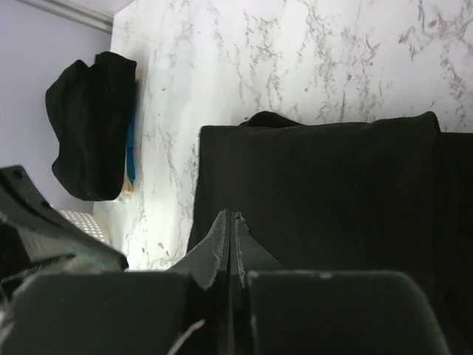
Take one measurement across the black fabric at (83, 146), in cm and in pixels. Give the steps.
Real size ≈ 24.0 cm
Endpoints: (76, 196), (96, 56)
Size in the image = √((96 − 76)² + (196 − 56)²) = 141 px
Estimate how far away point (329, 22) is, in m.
0.222
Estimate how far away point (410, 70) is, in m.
0.177
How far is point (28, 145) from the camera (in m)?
0.616
